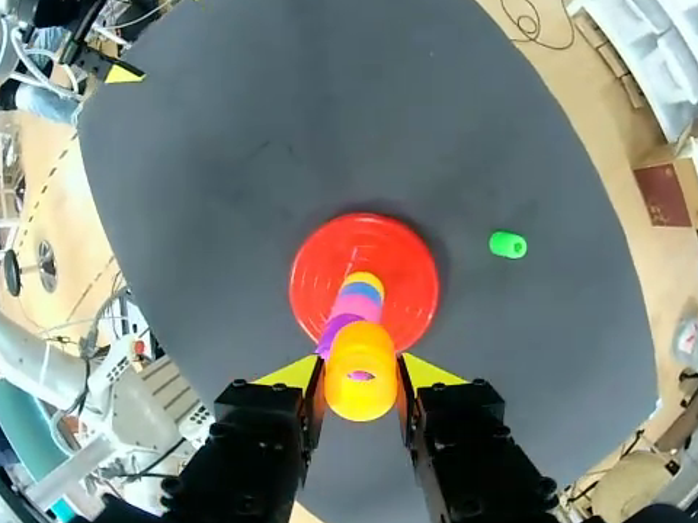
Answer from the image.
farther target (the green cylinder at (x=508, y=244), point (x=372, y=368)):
The green cylinder at (x=508, y=244).
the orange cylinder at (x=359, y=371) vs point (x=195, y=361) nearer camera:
The orange cylinder at (x=359, y=371).
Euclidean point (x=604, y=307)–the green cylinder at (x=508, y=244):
0.207 m.
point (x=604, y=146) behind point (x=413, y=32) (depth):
0.632 m.
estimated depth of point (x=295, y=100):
0.336 m.
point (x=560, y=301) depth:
0.328 m.
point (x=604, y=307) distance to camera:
0.318 m.
